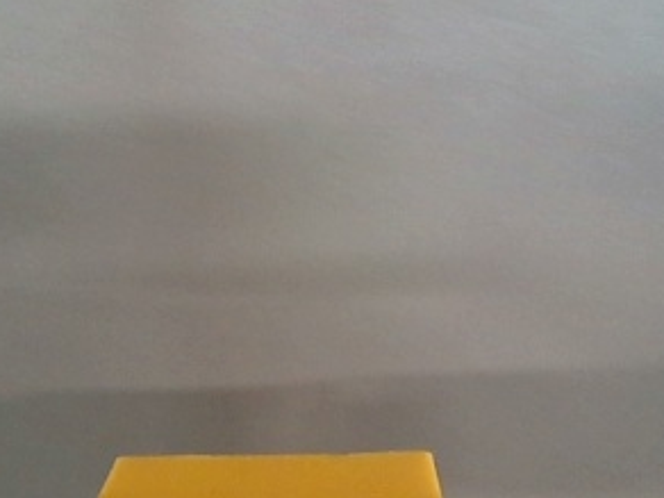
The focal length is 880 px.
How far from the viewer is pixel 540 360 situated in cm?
24.3

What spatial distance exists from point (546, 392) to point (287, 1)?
126 millimetres

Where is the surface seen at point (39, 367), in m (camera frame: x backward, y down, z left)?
(-0.235, 0.032, 0.078)

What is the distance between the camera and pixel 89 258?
0.23 metres

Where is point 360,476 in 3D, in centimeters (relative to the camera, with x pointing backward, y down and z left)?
(-16.5, 4.2, -0.5)

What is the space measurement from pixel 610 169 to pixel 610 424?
7.2 cm

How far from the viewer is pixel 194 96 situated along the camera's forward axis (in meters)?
0.22

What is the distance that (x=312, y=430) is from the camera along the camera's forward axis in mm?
244

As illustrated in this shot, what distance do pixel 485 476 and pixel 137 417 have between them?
0.321ft

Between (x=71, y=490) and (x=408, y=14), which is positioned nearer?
(x=408, y=14)

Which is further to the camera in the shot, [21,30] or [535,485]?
[535,485]

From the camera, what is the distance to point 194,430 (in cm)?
24.2

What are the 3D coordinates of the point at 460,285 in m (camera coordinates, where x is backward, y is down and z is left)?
(-0.238, 0.010, -0.034)

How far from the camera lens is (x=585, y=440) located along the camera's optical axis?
0.25m

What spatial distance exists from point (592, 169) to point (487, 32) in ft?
0.15

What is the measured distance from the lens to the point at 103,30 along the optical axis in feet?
0.72

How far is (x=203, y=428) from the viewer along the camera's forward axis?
24.2 cm

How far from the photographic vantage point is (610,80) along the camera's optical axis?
0.23 m

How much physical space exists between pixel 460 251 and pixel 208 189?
0.07 meters
